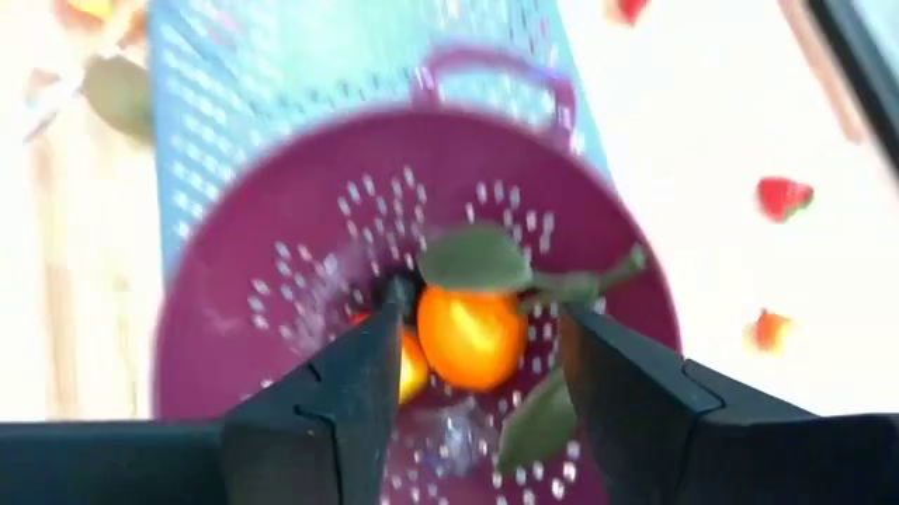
Moving the purple colander toward the red strawberry near <784, 195>: is that a move to the left or to the right in this view? -> right
Which way does the red strawberry near <784, 195> need to move relative to the camera to reach the small orange fruit near <472, 324>, farther or closer? -> closer
Is the small orange fruit near <472, 324> more than 4 centimeters off the line the gripper points along? True or false? -> false
Ignoring left and right, is the red strawberry near <784, 195> up or down from the purple colander in the picture? -> up
Imagine someone sliding the green leaf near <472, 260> over to the purple colander. Right or left, in the image? -> left
